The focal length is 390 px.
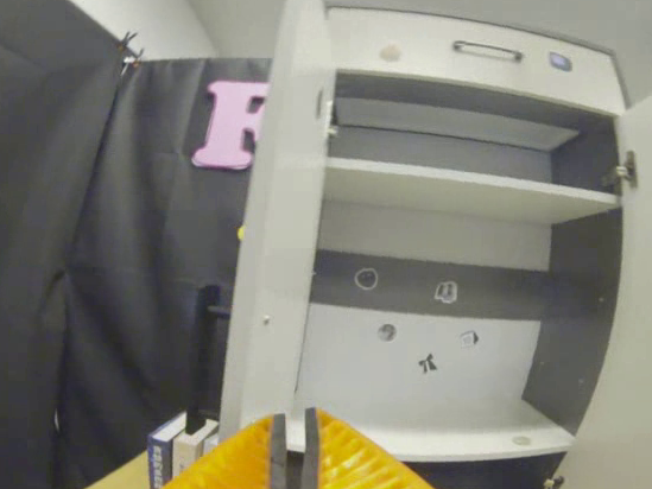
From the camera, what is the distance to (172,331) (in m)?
0.737

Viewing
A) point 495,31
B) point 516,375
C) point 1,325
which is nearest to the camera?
point 495,31

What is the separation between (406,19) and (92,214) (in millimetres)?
809

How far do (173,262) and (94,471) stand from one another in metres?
0.739

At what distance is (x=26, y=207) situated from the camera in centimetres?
73.3

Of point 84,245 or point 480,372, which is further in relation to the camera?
point 84,245

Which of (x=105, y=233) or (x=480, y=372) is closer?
(x=480, y=372)

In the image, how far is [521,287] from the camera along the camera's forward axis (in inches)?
19.65

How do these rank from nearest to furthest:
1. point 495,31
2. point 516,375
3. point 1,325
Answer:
point 495,31, point 516,375, point 1,325

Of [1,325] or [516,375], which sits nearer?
[516,375]

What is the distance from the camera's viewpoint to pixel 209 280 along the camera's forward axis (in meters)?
0.749

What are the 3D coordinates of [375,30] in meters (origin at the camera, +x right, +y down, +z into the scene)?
(0.063, -0.274, 0.365)

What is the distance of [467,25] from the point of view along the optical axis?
35.8 centimetres

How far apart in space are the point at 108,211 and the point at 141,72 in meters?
0.450

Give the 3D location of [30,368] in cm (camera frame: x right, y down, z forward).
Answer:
(-77.2, 39.4, 73.1)

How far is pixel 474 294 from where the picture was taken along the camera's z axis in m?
0.504

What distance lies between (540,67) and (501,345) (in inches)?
16.73

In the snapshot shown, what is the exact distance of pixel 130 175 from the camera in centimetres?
79.3

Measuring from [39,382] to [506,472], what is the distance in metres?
1.062

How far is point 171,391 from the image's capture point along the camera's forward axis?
72.1 centimetres

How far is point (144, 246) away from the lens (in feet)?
2.516

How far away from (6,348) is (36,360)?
0.094 metres

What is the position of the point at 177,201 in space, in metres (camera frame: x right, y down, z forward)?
(-0.326, -0.107, 0.783)
